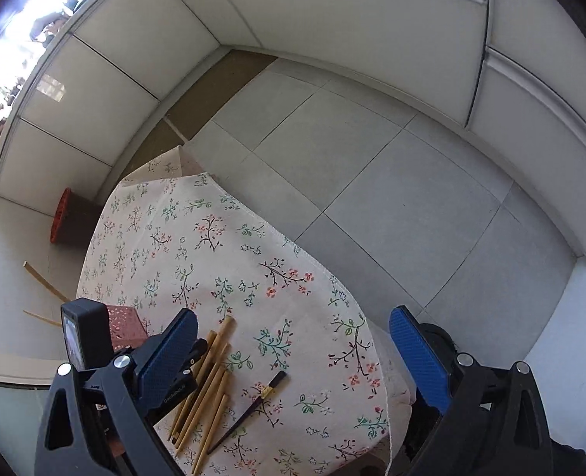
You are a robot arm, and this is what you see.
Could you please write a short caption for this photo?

A robot gripper's view of slender sticks lying on a floral tablecloth above a grey tiled floor.

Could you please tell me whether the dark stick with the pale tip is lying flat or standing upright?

Lying flat

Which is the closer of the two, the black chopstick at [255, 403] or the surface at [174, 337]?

The surface at [174, 337]

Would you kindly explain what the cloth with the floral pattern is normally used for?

It is normally used to cover and protect a table.

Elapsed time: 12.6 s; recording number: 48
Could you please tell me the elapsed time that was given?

12.6 s

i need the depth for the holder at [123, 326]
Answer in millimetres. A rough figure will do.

279 mm

